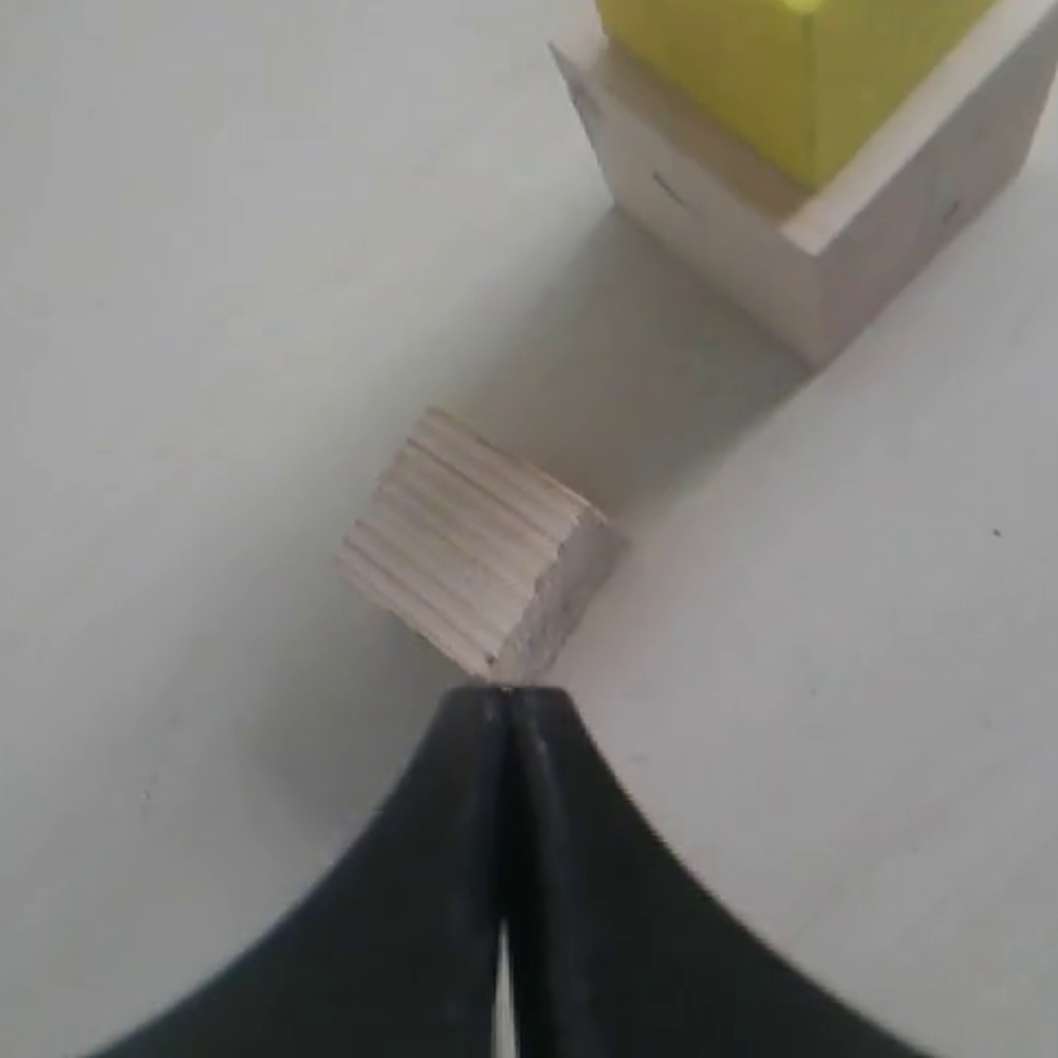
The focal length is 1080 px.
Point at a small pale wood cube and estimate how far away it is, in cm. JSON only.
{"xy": [472, 545], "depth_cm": 26.1}
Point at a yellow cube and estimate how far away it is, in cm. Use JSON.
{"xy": [805, 78], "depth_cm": 18.3}
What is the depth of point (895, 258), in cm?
26.7
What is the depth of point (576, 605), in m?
0.29
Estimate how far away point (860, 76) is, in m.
0.20
